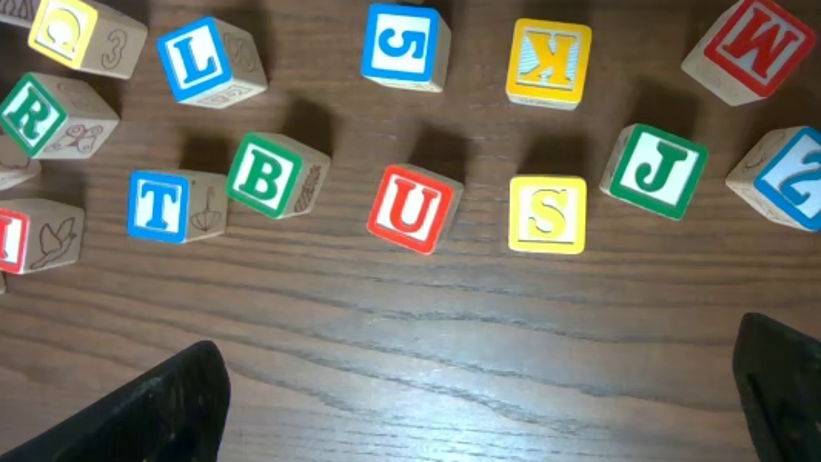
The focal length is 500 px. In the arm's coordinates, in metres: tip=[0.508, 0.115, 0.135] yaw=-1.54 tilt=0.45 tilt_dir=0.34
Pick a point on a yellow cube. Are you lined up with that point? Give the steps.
Yellow cube: at (547, 230)
Going straight down, the gripper lands at: (509, 266)
Gap right in the image: about 0.018 m
Gap up in the image: about 0.019 m
Image right, in the arm's axes = (cos(yaw), sin(yaw)) = (cos(-1.54), sin(-1.54)) = (0.031, -1.000)
Image up, in the arm's axes = (-sin(yaw), cos(yaw)) = (1.000, 0.031)
Move = gap right * image right + gap up * image up = 0.018 * (0.031, -1.000) + 0.019 * (1.000, 0.031) = (0.020, -0.017) m
Goal = tip + move = (0.508, 0.115) + (0.020, -0.017) = (0.528, 0.098) m
Length of the move = sqrt(0.020^2 + (-0.017)^2) = 0.026 m
Lined up (within 0.02 m)? 0.026 >= 0.02, so no
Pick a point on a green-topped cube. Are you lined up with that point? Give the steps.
Green-topped cube: at (656, 164)
Going straight down, the gripper lands at: (509, 266)
Gap right in the image: about 0.058 m
Gap up in the image: about 0.046 m
Image right, in the arm's axes = (cos(yaw), sin(yaw)) = (cos(-1.54), sin(-1.54)) = (0.031, -1.000)
Image up, in the arm's axes = (-sin(yaw), cos(yaw)) = (1.000, 0.031)
Move = gap right * image right + gap up * image up = 0.058 * (0.031, -1.000) + 0.046 * (1.000, 0.031) = (0.048, -0.057) m
Goal = tip + move = (0.508, 0.115) + (0.048, -0.057) = (0.556, 0.058) m
Length of the move = sqrt(0.048^2 + (-0.057)^2) = 0.075 m
Lined up (within 0.02 m)? 0.075 >= 0.02, so no
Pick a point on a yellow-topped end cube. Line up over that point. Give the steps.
Yellow-topped end cube: at (63, 23)
Going straight down, the gripper lands at: (509, 266)
Gap right in the image: about -0.202 m
Gap up in the image: about 0.110 m
Image right, in the arm's axes = (cos(yaw), sin(yaw)) = (cos(-1.54), sin(-1.54)) = (0.031, -1.000)
Image up, in the arm's axes = (-sin(yaw), cos(yaw)) = (1.000, 0.031)
Move = gap right * image right + gap up * image up = -0.202 * (0.031, -1.000) + 0.110 * (1.000, 0.031) = (0.104, 0.205) m
Goal = tip + move = (0.508, 0.115) + (0.104, 0.205) = (0.612, 0.320) m
Length of the move = sqrt(0.104^2 + 0.205^2) = 0.230 m
Already lined up (within 0.02 m)? 0.230 >= 0.02, so no
